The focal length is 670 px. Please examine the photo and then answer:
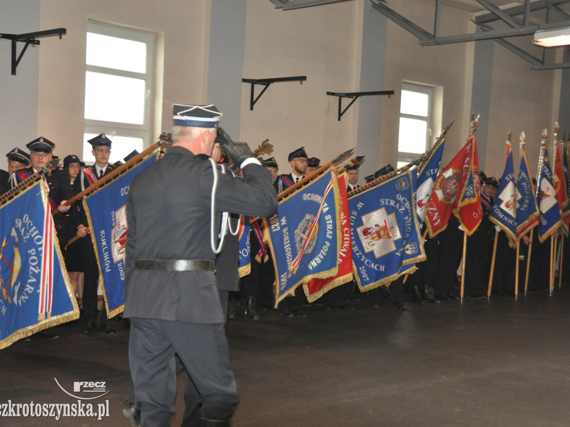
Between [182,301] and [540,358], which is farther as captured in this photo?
[540,358]

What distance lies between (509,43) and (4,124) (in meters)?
8.31

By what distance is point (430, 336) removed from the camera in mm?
5731

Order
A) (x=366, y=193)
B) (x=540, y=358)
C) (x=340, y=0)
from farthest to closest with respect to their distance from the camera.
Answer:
(x=340, y=0) > (x=366, y=193) > (x=540, y=358)

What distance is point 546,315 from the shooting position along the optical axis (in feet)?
23.6

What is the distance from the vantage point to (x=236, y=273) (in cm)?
328

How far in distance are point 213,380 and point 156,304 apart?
343 millimetres

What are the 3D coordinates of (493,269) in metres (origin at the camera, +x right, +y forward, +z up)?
(2.66, 8.52, -0.72)

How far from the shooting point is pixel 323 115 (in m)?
9.03

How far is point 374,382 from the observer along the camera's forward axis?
4.22m

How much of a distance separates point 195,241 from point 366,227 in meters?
4.40

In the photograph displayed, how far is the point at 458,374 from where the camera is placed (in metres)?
4.47

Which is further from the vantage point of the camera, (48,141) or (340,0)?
(340,0)

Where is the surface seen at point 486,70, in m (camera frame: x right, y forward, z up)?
(3.28, 10.89, 2.34)

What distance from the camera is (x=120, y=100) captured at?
752 cm

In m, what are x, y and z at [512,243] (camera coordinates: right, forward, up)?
(2.92, 8.57, -0.38)

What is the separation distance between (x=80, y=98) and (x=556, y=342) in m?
5.17

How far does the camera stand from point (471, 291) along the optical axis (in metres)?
8.46

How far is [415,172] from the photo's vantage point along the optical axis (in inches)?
277

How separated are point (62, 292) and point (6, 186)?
147 cm

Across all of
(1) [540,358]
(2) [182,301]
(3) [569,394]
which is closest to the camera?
(2) [182,301]

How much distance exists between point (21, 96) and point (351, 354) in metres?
3.99

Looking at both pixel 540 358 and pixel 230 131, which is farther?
pixel 230 131
